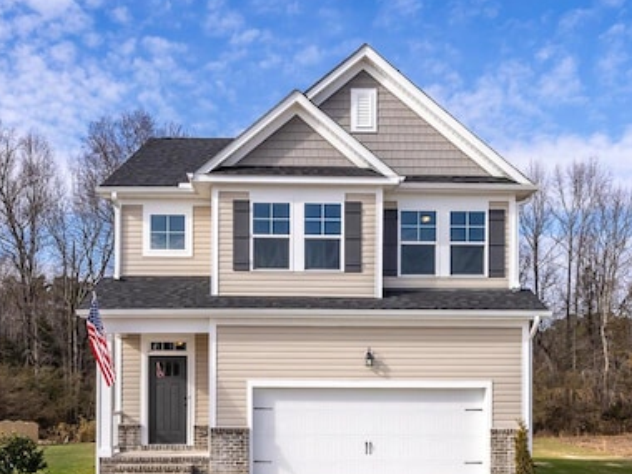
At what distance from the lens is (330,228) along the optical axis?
58.3 feet

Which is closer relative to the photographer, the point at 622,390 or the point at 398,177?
the point at 398,177

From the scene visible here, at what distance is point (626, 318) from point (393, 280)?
108ft

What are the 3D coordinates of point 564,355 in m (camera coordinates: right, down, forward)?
(13.88, 6.58, 46.43)

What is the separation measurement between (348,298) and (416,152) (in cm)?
393

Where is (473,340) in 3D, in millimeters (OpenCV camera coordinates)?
(3242, 2124, 17224)

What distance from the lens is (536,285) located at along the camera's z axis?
47.0m

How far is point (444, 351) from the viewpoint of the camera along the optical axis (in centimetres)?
1721

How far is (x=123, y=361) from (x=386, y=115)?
8076 millimetres

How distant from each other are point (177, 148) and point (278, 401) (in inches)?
301

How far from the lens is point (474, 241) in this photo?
730 inches

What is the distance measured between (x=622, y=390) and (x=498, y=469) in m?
29.6

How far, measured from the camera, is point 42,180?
43.5 meters

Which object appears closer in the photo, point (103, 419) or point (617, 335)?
point (103, 419)

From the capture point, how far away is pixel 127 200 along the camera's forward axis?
63.1ft

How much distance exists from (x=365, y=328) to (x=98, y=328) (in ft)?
17.2

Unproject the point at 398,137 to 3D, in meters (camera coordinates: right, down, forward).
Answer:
(1.88, -2.27, 19.22)

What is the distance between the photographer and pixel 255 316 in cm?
1709

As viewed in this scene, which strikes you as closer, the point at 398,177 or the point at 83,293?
the point at 398,177

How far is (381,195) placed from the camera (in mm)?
17814

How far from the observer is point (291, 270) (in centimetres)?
1767
